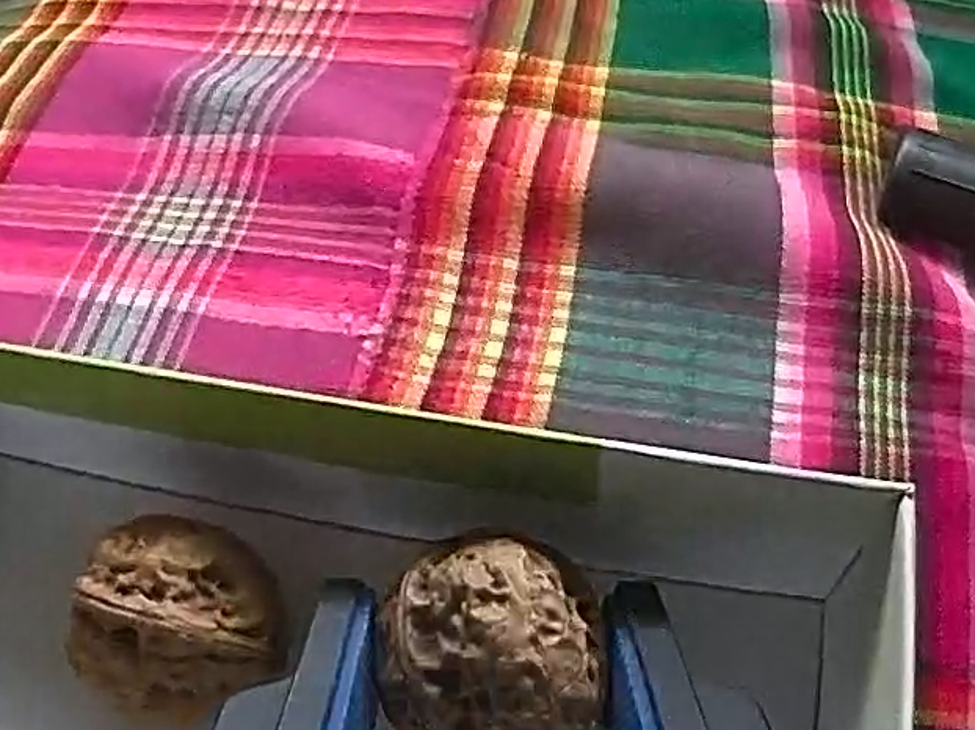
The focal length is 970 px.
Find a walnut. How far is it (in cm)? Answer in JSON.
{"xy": [489, 628], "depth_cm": 10.2}
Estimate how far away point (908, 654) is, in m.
0.09
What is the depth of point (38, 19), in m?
0.23
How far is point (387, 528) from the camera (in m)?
0.14
